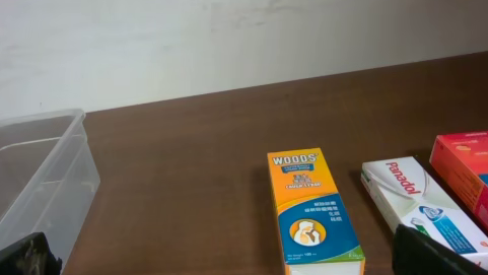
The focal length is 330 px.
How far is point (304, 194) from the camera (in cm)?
28.9
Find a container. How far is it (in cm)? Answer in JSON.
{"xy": [11, 187], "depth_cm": 42.6}
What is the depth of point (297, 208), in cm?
27.6
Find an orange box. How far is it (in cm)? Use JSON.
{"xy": [482, 161], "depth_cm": 29.2}
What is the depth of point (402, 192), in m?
0.297
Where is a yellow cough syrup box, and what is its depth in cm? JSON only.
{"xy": [320, 246], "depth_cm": 23.9}
